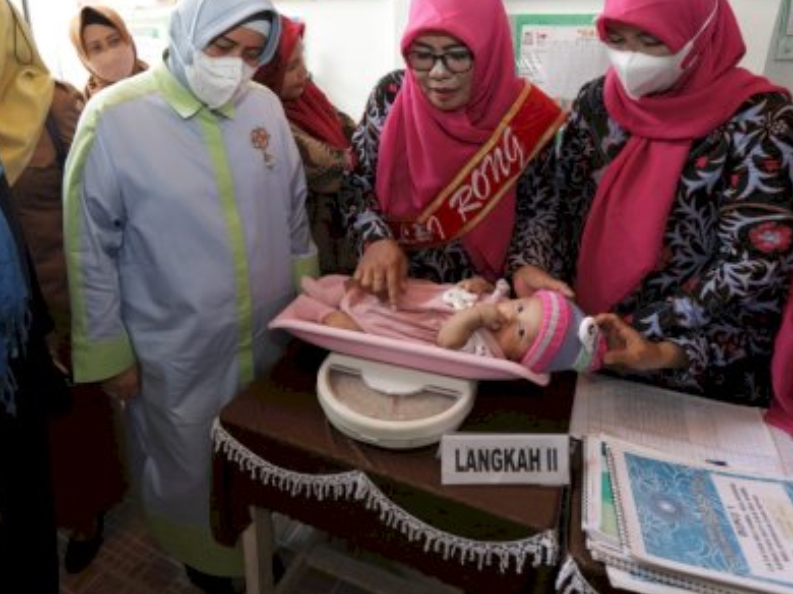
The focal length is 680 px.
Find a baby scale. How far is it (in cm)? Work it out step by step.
Location: (395, 381)
Edge pixels: (271, 326), (545, 383)
Span in the image = √((545 - 271)² + (383 - 326)²) = 280 px
Real span ≈ 45.8 cm
Depth = focal length · real span / span in the image = 680 · 45.8 / 280 = 111.2 cm
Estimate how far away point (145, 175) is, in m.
1.26
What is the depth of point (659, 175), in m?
1.17
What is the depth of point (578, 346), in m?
1.09
